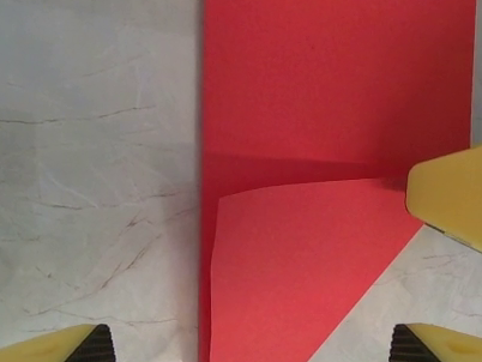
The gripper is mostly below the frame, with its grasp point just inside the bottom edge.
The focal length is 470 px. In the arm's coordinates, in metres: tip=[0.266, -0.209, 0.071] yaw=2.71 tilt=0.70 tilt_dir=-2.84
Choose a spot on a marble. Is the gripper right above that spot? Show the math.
Marble: at (34, 4)
Going straight down, the gripper lands at: (152, 288)
Gap right in the picture ≈ -0.032 m
Gap up in the picture ≈ 0.078 m
Picture right, in the arm's axes = (cos(yaw), sin(yaw)) = (cos(2.71), sin(2.71)) = (-0.908, 0.418)
Picture up, in the arm's axes = (-sin(yaw), cos(yaw)) = (-0.418, -0.908)
Move = gap right × picture right + gap up × picture up = -0.032 × (-0.908, 0.418) + 0.078 × (-0.418, -0.908) = (-0.004, -0.084) m
Target = tip + move = (0.266, -0.209) + (-0.004, -0.084) = (0.262, -0.293) m
Distance to move = √((-0.004)² + (-0.084)²) = 0.084 m
Lined up (within 0.02 m)? 0.084 ≥ 0.02, so no
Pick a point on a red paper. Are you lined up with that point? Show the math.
Red paper: at (300, 249)
Going straight down, the gripper lands at: (152, 288)
Gap right in the picture ≈ 0.053 m
Gap up in the picture ≈ 0.007 m
Picture right, in the arm's axes = (cos(yaw), sin(yaw)) = (cos(2.71), sin(2.71)) = (-0.908, 0.418)
Picture up, in the arm's axes = (-sin(yaw), cos(yaw)) = (-0.418, -0.908)
Move = gap right × picture right + gap up × picture up = 0.053 × (-0.908, 0.418) + 0.007 × (-0.418, -0.908) = (-0.051, 0.016) m
Target = tip + move = (0.266, -0.209) + (-0.051, 0.016) = (0.215, -0.193) m
Distance to move = √((-0.051)² + 0.016²) = 0.053 m
Lined up (within 0.02 m)? 0.053 ≥ 0.02, so no
